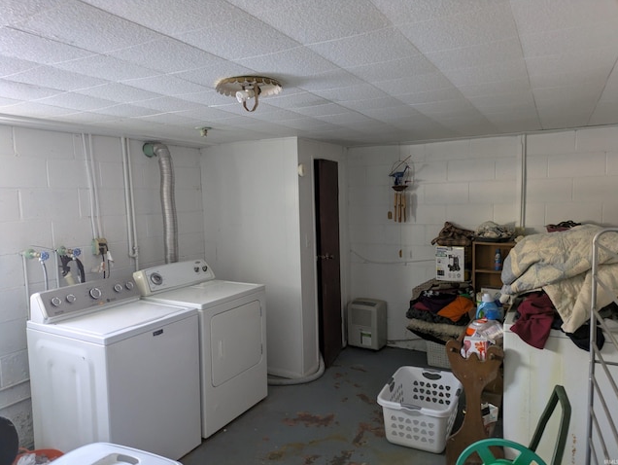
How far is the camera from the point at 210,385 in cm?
281

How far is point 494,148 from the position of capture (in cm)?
381

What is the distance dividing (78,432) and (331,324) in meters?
2.27

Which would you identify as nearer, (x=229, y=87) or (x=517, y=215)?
(x=229, y=87)

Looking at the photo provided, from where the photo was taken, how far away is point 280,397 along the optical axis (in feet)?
11.0

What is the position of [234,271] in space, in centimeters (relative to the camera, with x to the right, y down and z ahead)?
(-68, 36, 388)

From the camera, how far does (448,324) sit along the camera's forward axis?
3.61m

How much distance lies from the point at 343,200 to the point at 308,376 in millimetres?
1785

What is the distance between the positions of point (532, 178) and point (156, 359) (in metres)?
3.28

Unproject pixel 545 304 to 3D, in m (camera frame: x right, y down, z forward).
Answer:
(1.16, 0.35, 2.09)

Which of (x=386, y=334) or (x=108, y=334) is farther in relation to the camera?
(x=386, y=334)

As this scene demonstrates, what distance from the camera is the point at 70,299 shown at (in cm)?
261

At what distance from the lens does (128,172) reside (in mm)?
3296

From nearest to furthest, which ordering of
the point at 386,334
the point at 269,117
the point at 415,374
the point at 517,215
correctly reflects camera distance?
1. the point at 269,117
2. the point at 415,374
3. the point at 517,215
4. the point at 386,334

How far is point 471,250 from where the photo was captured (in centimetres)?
377

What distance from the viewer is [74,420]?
2372mm

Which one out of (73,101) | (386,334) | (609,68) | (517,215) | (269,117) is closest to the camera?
(609,68)

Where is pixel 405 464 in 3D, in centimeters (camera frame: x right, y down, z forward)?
(57, 137, 252)

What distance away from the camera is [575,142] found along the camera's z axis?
3.47 metres

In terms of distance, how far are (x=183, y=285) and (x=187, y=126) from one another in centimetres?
122

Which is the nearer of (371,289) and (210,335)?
(210,335)

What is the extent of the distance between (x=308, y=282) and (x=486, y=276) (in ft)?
5.20

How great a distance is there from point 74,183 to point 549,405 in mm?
3024
